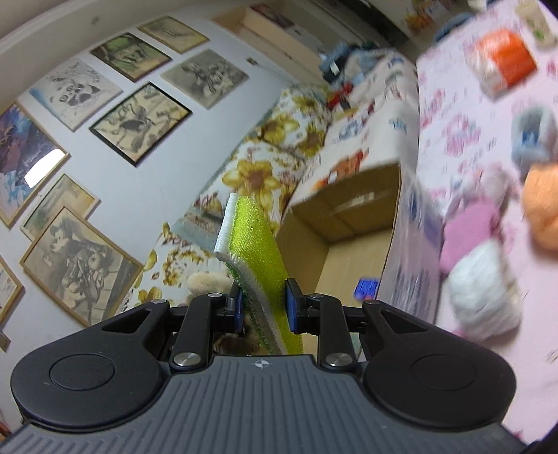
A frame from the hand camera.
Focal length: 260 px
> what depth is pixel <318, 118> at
It's roughly 4.5 feet from the lens.
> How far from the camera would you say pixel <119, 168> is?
It's about 3.7 feet away.
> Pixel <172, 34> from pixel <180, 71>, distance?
About 1.6 feet, straight-line.
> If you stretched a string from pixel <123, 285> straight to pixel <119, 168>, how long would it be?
My estimate is 1.8 feet.
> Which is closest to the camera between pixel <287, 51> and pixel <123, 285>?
It looks like pixel <123, 285> is nearer.
